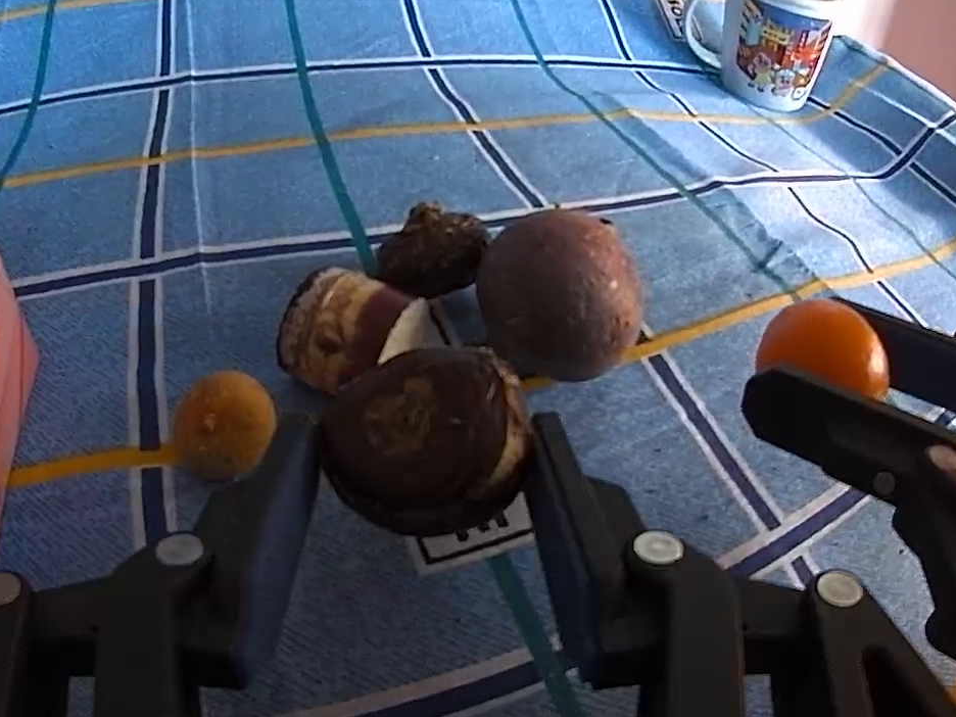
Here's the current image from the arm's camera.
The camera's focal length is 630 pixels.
If someone pokes the left side of the dark brown wrinkled round fruit seen at (558, 286) from the camera's perspective, does it slide farther or closer with respect to the mug? -> closer
If a function returns true when its first argument is nearer the camera, does `check(the dark brown wrinkled round fruit seen at (558, 286), the mug)` return true? -> yes
Which horizontal direction in the camera image points from the mug toward the dark brown wrinkled round fruit seen at (558, 286): left or right? -> left
